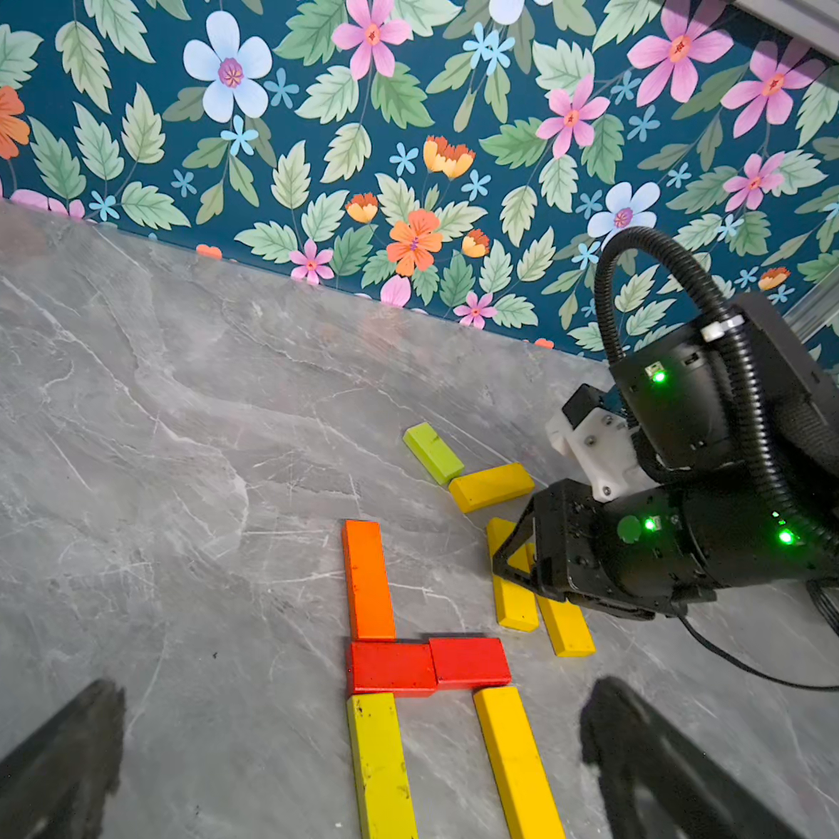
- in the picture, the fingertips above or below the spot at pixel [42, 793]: above
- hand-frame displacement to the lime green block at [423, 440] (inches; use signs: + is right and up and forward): 2.3, -5.3, 14.0
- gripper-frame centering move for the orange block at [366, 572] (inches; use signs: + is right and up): 0.1, -6.5
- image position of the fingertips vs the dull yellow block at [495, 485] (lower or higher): lower
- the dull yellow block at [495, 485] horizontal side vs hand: right
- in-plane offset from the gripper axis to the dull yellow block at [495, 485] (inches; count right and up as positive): 5.0, -6.6
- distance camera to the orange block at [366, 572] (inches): 14.2
